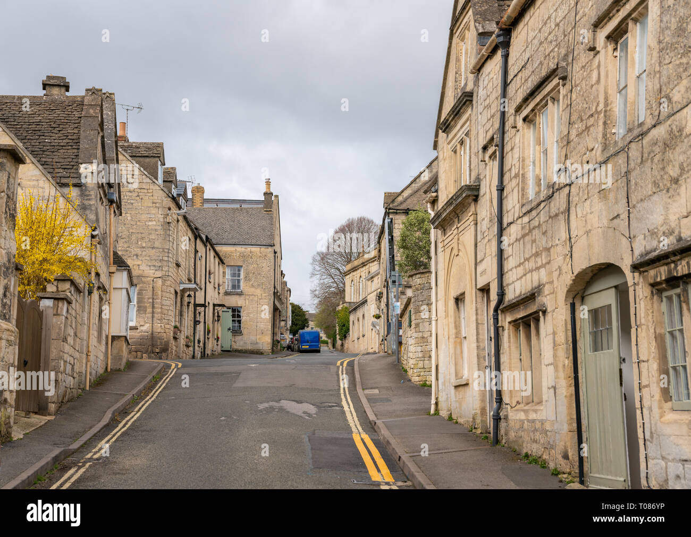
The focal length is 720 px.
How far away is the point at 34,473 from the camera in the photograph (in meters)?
8.83

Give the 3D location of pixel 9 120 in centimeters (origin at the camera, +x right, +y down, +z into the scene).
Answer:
(-984, -435, 2102)

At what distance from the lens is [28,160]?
58.7 ft

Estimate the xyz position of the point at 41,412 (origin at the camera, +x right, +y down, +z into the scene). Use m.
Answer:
(-5.82, 2.77, 13.73)

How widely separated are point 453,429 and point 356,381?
839cm

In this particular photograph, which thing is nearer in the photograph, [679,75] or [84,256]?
[679,75]

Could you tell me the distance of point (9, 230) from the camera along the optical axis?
10977mm

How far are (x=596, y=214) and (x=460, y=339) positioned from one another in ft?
24.0

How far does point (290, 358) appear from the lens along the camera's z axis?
1345 inches

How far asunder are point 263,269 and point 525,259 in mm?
41480

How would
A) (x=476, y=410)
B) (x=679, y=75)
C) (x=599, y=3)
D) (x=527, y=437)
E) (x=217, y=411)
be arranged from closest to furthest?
(x=679, y=75), (x=599, y=3), (x=527, y=437), (x=476, y=410), (x=217, y=411)

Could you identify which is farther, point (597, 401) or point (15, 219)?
point (15, 219)

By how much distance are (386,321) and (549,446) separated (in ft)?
89.1

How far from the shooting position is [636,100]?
7484 mm

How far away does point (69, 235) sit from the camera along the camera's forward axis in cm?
1602

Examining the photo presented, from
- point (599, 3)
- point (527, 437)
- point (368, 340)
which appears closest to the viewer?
point (599, 3)

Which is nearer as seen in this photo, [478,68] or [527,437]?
[527,437]

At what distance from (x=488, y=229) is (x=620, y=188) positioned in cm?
524

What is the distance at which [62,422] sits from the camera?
13375 millimetres

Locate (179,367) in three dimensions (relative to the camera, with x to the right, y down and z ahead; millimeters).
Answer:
(-5840, 3506, 25297)

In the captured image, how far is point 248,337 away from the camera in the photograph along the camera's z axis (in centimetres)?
5059

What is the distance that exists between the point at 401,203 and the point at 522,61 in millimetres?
25172

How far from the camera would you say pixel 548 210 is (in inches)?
384
